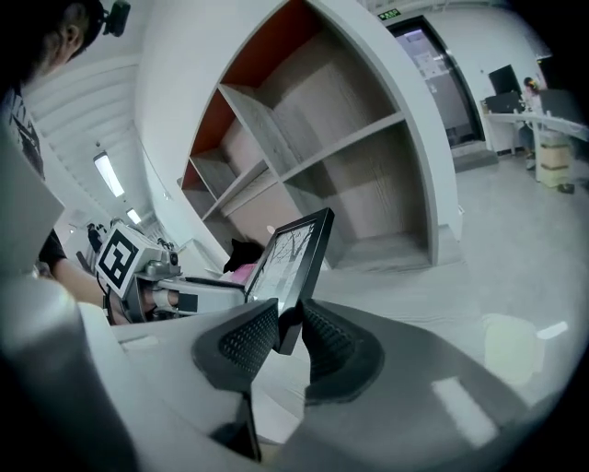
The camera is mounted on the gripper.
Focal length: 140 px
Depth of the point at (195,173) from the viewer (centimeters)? 56.9 cm
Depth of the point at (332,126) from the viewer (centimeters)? 27.2 cm
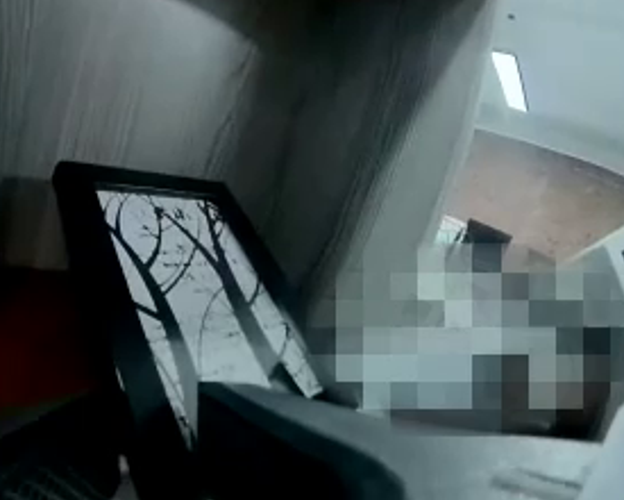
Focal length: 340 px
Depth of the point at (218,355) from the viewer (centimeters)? 12.7 cm
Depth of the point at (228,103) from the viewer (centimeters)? 21.3 cm
